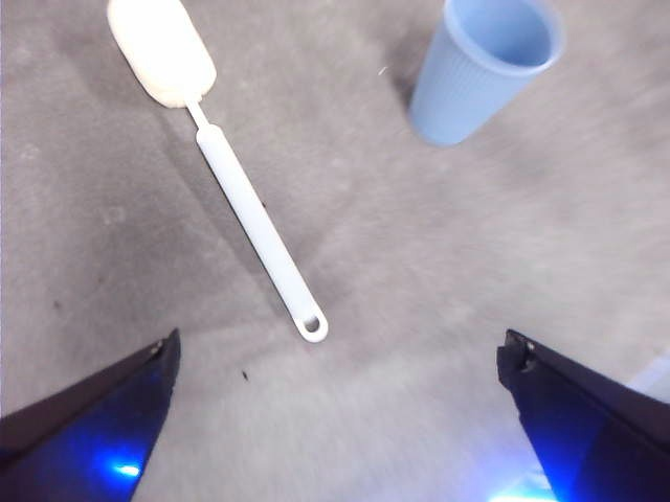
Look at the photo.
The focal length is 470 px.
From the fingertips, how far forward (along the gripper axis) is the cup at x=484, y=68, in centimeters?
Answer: 21.1 centimeters
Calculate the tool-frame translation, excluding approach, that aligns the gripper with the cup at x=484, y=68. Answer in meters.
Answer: right by 0.090 meters / up by 0.075 meters
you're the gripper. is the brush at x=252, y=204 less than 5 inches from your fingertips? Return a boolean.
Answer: false
